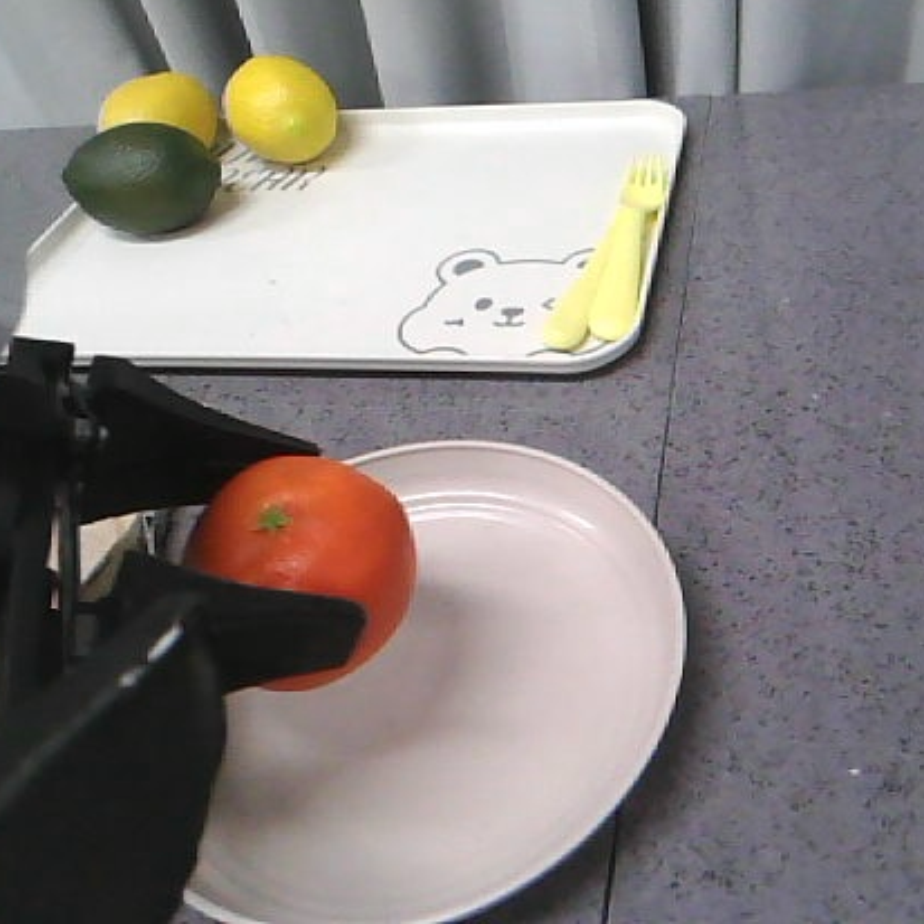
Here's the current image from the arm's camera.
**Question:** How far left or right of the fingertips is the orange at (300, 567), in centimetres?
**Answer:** My estimate is 8.2 cm left.

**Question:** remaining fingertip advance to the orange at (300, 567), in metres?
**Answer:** 0.177 m along the approach axis.

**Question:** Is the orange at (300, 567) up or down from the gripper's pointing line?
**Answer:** You'd move down.

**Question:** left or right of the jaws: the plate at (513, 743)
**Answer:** Left, that's it.

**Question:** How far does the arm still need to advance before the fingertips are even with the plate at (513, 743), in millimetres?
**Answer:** About 202 mm.

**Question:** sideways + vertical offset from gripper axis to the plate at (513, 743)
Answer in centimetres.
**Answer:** It's 2.4 cm left and 17.7 cm down in the gripper's frame.

